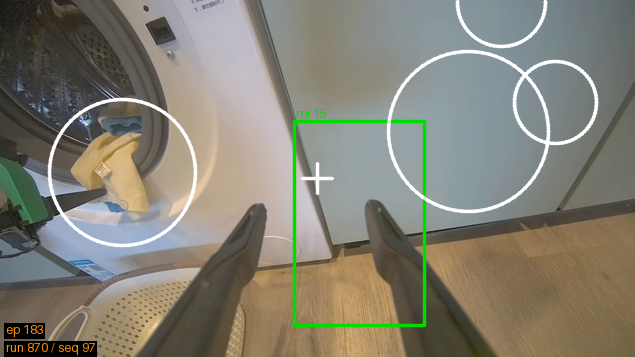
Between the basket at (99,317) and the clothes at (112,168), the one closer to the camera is the clothes.
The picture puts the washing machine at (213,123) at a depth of 11.5 in.
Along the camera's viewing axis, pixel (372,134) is 11.8 in out.
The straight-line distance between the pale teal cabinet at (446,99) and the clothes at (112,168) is 17.5 in.
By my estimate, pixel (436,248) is 19.6 in from the camera.
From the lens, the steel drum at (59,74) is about 19.7 in away.
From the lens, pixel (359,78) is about 9.9 in away.
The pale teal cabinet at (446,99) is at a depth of 10.6 in.
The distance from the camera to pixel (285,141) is 12.0 in.
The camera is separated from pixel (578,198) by 15.3 in.
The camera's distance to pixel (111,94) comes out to 24.0 in.
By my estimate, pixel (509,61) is 9.5 in from the camera.
